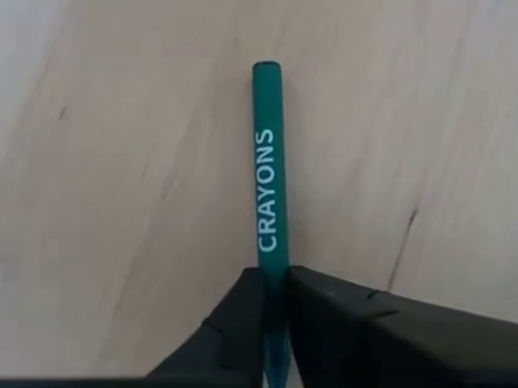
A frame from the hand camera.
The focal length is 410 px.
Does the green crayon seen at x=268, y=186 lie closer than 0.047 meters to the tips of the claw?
yes

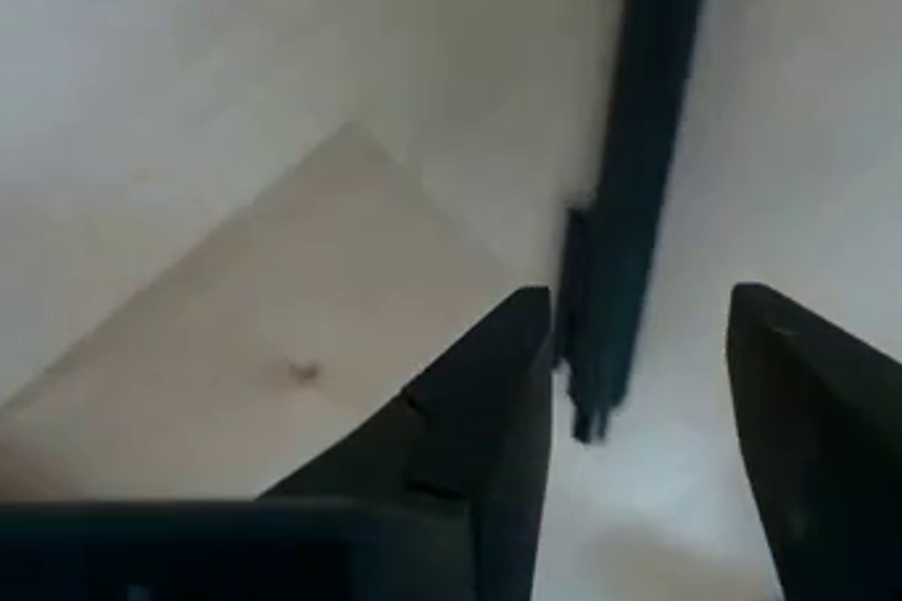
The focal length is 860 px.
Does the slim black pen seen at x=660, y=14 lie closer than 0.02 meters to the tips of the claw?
no

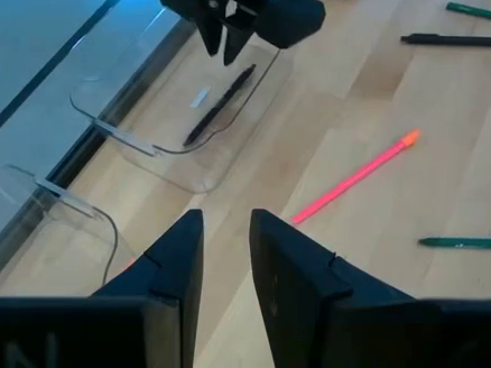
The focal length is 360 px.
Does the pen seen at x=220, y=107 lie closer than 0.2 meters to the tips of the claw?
no

